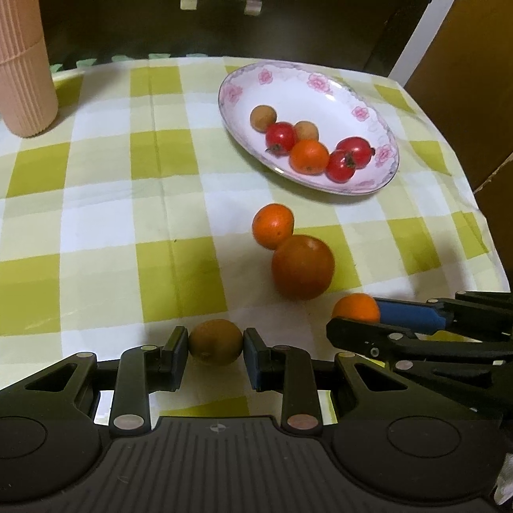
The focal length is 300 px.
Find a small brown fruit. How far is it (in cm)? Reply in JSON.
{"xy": [214, 339], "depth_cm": 14.6}
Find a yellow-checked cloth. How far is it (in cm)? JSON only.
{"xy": [99, 220], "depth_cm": 20.3}
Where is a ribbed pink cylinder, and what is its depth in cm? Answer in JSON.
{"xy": [13, 66], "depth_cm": 14.6}
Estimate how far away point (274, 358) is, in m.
0.109
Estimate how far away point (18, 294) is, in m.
0.171
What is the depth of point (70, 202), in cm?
20.4
